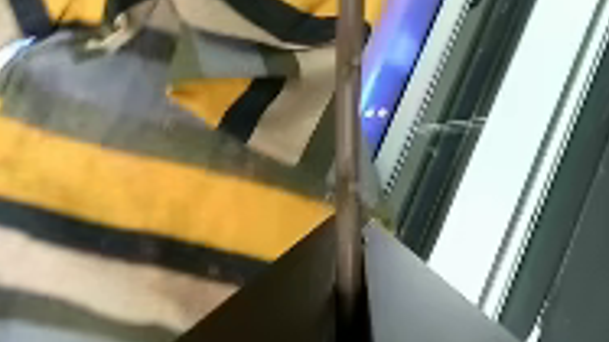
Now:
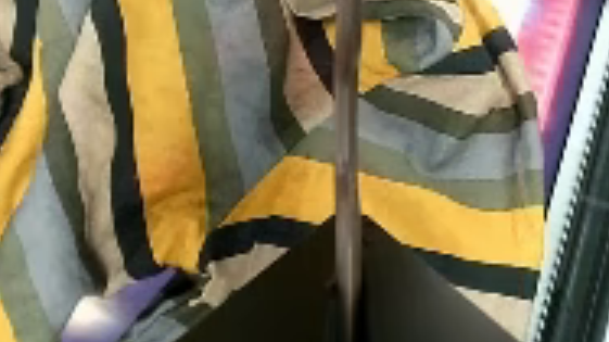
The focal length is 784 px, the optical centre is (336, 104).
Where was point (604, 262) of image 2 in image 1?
out of view
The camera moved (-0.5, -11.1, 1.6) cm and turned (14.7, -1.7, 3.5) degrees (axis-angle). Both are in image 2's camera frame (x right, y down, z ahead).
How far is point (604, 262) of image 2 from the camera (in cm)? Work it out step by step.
Match in image 1: out of view, so can't triangulate
Depth by eye ≈ 38.3 cm
